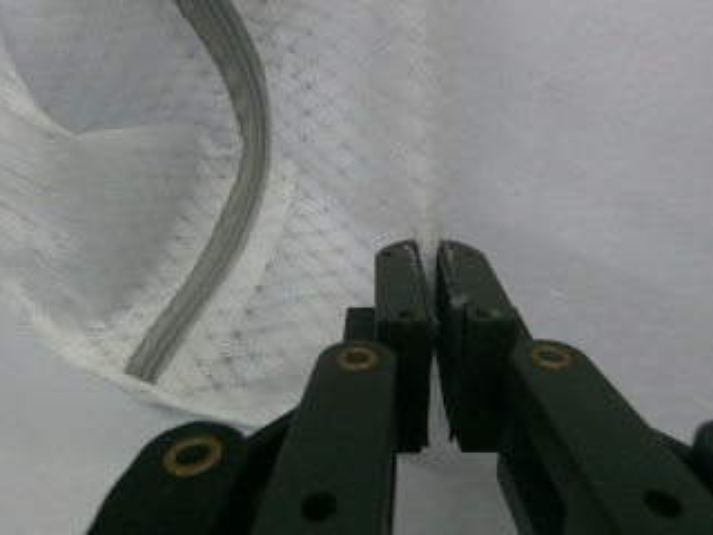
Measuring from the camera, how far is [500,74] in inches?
5.31

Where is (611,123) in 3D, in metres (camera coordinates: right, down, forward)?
(0.067, -0.038, 0.122)

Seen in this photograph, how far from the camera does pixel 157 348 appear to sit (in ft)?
0.429

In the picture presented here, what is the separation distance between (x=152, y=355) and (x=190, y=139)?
0.066 m

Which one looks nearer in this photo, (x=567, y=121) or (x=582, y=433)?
(x=582, y=433)

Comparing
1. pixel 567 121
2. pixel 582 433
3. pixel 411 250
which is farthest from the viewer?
pixel 567 121

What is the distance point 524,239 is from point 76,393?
12.6cm

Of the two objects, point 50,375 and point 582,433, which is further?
point 50,375

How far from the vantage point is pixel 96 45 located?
16.6cm

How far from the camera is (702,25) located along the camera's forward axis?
0.403 ft

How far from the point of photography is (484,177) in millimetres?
127

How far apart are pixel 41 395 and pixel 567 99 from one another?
169 millimetres

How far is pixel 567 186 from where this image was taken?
0.396ft

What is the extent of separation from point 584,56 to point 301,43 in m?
0.082

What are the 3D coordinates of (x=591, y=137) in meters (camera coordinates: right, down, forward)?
(0.062, -0.034, 0.122)

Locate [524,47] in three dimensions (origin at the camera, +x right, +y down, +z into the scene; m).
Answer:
(0.049, -0.063, 0.135)

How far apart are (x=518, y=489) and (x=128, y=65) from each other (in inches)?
6.68

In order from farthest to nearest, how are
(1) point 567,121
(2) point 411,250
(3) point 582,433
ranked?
(1) point 567,121 > (2) point 411,250 > (3) point 582,433

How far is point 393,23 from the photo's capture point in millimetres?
137

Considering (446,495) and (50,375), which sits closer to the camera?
(446,495)

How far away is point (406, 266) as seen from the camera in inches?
3.65

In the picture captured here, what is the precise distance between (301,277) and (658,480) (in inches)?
3.72

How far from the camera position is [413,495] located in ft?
0.356
